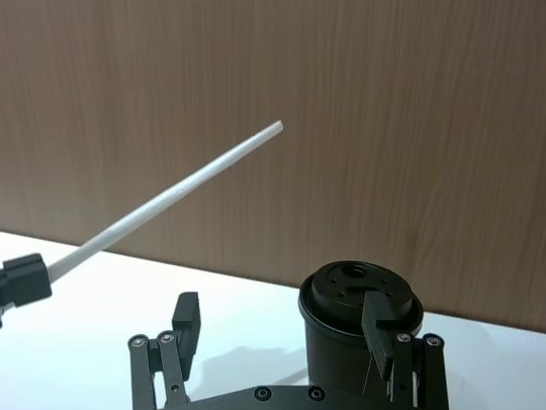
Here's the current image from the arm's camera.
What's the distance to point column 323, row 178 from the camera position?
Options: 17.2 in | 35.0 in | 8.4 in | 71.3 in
17.2 in

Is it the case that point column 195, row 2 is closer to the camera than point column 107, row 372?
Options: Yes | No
No

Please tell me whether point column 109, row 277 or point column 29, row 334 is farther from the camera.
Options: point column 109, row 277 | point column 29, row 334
point column 109, row 277

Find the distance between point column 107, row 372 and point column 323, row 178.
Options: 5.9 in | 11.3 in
11.3 in

